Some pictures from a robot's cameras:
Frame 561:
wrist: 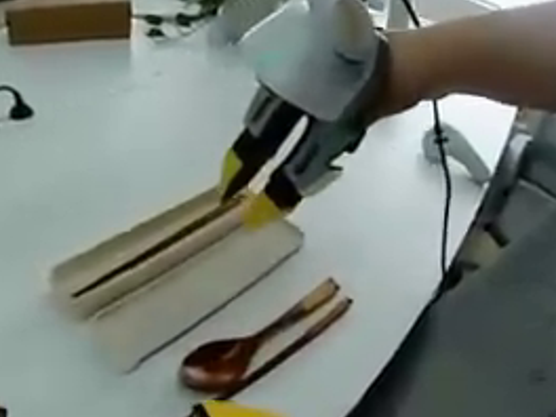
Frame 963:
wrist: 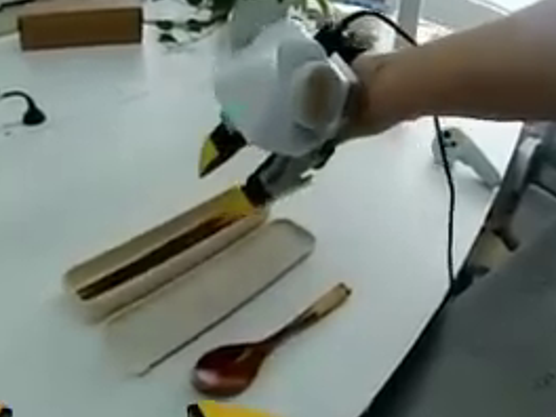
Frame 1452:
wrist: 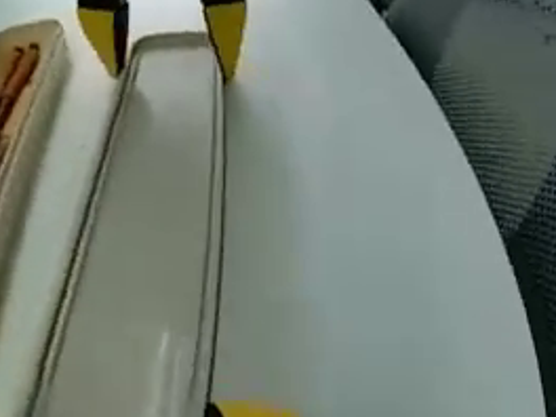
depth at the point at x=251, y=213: 7 inches
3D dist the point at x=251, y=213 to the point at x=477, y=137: 6 inches
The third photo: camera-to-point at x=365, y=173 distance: 8 inches
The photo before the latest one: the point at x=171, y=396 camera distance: 12 inches
